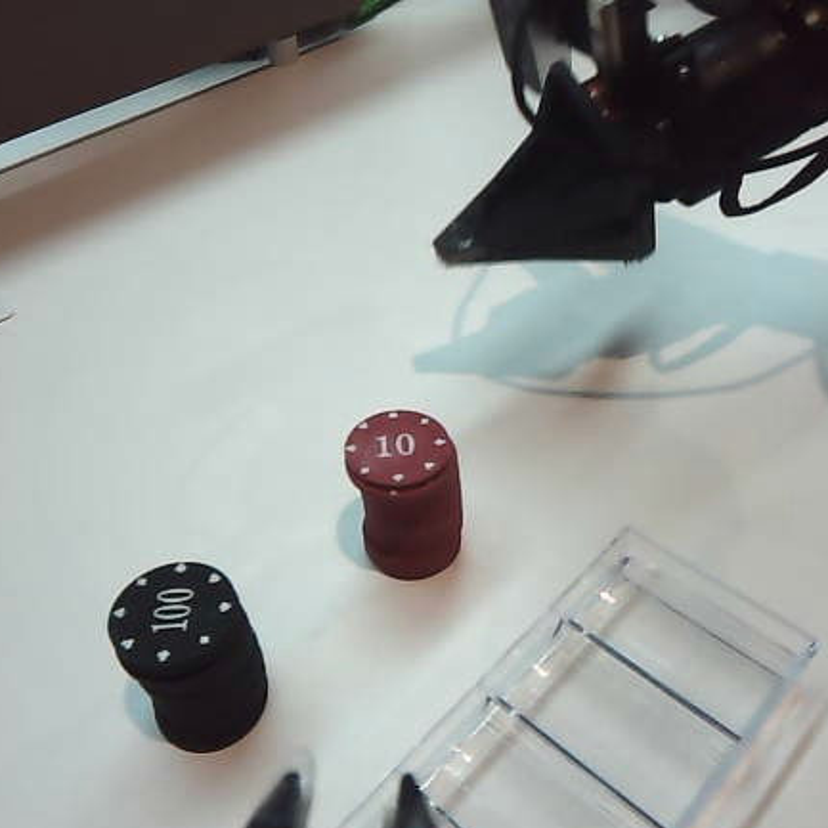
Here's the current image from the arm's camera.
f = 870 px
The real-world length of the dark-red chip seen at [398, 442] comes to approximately 6.5 centimetres.
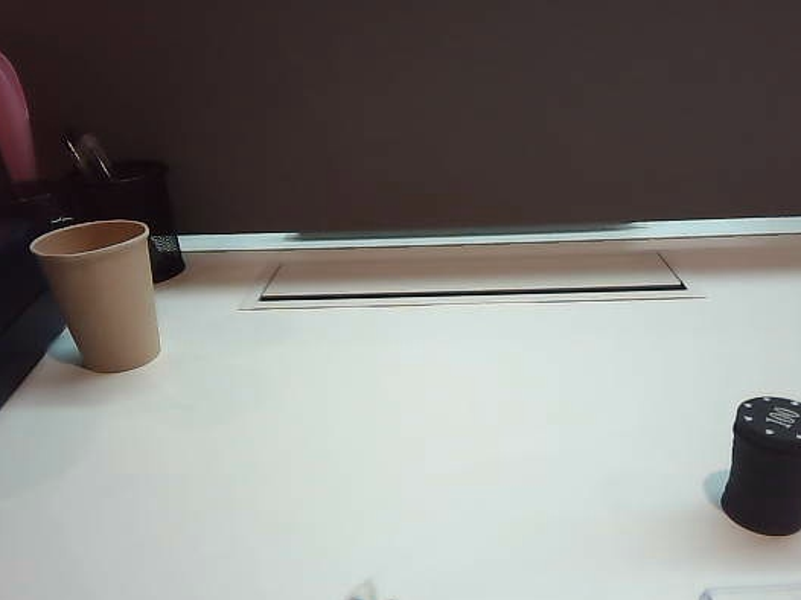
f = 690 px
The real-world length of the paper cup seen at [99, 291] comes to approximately 10.9 centimetres.
